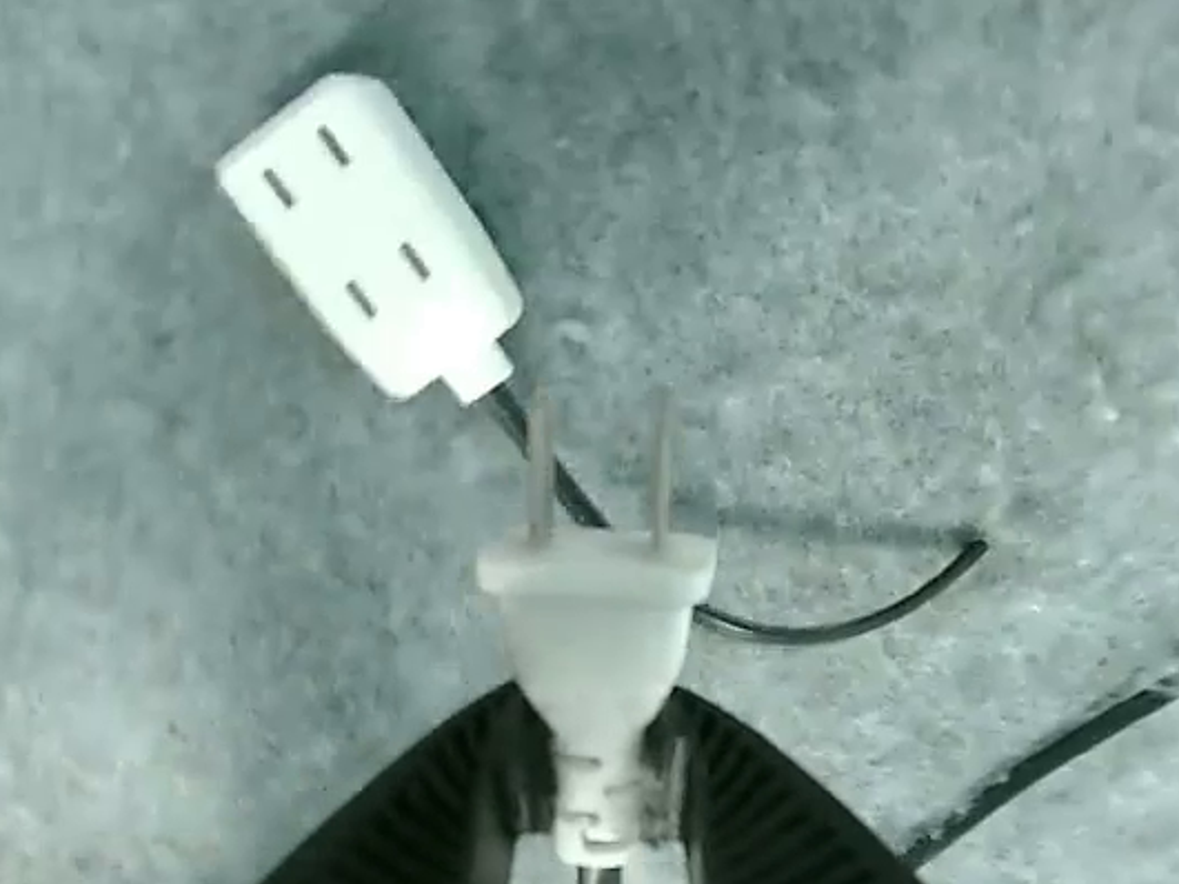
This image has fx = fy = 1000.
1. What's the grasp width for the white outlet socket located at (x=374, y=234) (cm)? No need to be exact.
3
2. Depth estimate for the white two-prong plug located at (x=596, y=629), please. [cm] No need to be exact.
11
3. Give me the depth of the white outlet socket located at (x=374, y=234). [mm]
168
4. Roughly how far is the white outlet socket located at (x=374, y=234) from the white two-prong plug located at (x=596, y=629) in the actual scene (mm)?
91
